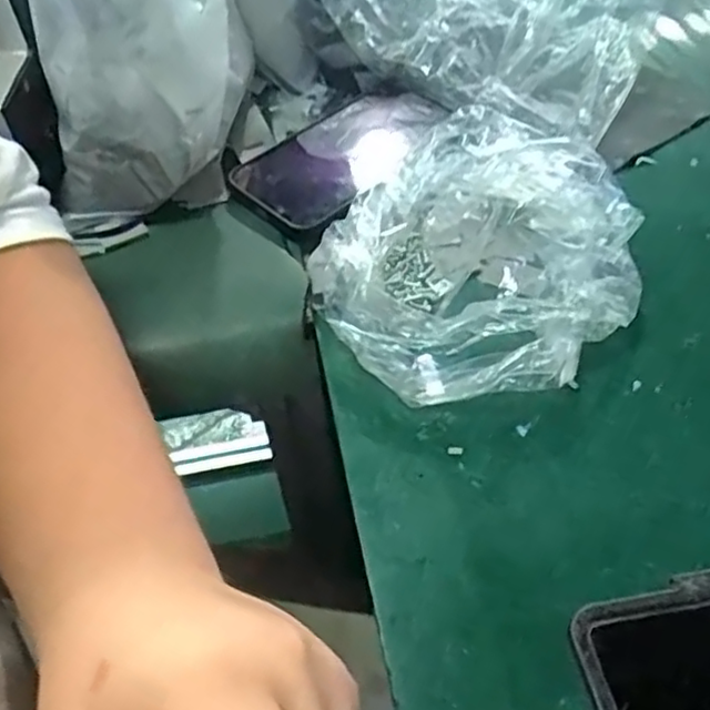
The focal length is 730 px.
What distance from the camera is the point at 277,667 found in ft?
0.56

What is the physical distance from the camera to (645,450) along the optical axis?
327 millimetres

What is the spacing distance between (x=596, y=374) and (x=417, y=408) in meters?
0.09

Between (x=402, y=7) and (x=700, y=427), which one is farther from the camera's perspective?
(x=402, y=7)

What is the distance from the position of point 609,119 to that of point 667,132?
38mm

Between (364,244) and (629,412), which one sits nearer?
(629,412)

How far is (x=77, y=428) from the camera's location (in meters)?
0.27

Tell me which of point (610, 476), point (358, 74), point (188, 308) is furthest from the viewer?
point (358, 74)

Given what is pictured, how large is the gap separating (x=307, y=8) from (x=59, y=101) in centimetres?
19.0

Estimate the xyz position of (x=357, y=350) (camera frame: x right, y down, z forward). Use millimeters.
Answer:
(1, -2, 362)

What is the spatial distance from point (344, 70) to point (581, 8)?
0.19m

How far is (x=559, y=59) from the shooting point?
1.708ft

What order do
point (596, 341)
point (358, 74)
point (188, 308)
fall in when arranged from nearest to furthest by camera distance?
point (596, 341) < point (188, 308) < point (358, 74)

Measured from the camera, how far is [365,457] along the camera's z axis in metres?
0.34

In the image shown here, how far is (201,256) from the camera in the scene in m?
0.42

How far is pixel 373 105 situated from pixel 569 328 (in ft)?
0.82

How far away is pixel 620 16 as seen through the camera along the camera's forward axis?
55.9 centimetres

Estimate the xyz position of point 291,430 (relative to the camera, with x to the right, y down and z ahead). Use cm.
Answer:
(-4.0, 4.7, 45.0)

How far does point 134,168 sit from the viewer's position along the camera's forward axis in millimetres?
402

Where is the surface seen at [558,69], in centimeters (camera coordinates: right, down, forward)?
(14.5, -20.3, 52.1)

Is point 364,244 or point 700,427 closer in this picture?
point 700,427

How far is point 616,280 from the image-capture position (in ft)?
1.22

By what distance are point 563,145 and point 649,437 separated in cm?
15.8
